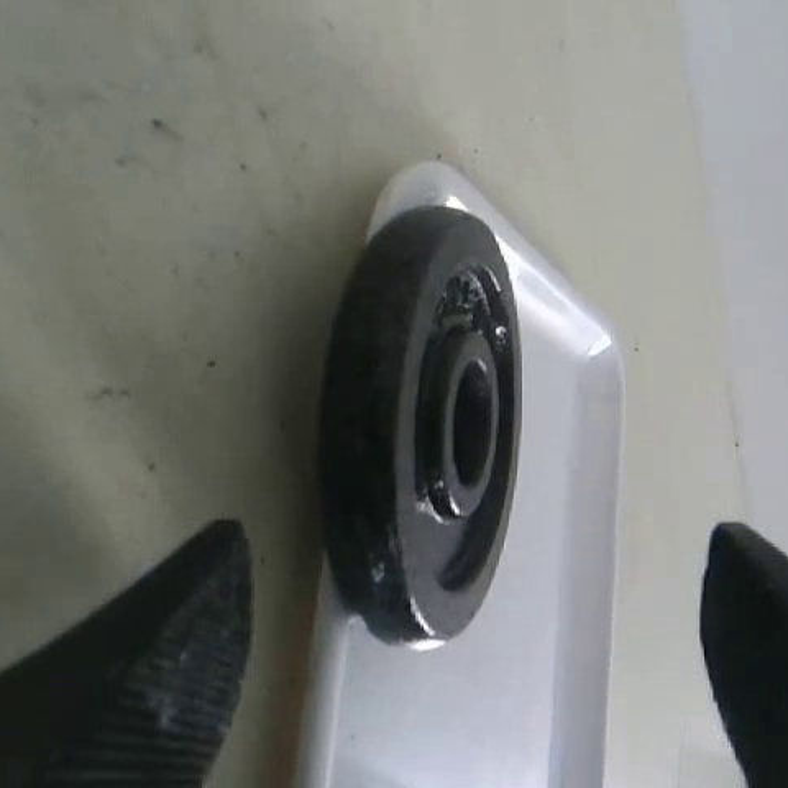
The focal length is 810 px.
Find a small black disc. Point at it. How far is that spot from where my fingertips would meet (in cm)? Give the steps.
Where the fingertips would meet: at (489, 573), depth ≈ 12.0 cm
Small black disc: at (421, 409), depth ≈ 15.1 cm
Ahead = object depth - fingertip depth = 15.1 - 12.0 = 3.1 cm
Right of the fingertips ≈ -1.3 cm
Down from the fingertips ≈ -2.2 cm
Distance = √(ahead² + right² + down²) = √(3.1² + (-1.3)² + (-2.2)²) = 4.0 cm
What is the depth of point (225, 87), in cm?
14.0
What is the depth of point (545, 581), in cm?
27.8
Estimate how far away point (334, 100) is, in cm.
16.8
